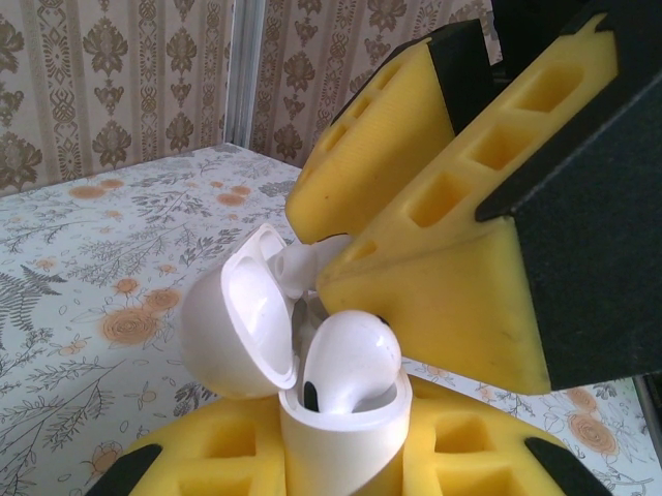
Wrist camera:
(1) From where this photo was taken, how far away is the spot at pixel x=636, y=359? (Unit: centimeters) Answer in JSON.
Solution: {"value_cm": 6.5}
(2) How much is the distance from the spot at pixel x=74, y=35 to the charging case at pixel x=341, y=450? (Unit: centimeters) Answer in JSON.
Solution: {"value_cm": 63.3}
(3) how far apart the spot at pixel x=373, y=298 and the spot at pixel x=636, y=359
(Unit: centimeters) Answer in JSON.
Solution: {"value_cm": 4.4}
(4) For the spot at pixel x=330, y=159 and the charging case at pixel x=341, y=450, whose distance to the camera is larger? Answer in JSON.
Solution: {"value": "spot at pixel x=330, y=159"}
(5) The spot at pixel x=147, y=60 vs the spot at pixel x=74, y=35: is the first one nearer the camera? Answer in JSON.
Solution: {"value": false}
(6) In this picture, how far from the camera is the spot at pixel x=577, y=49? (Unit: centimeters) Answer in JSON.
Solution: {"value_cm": 6.1}
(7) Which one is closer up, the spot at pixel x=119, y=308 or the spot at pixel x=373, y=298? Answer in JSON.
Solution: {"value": "spot at pixel x=373, y=298"}
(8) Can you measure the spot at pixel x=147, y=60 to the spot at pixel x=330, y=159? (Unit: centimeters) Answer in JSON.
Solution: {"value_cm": 63.7}
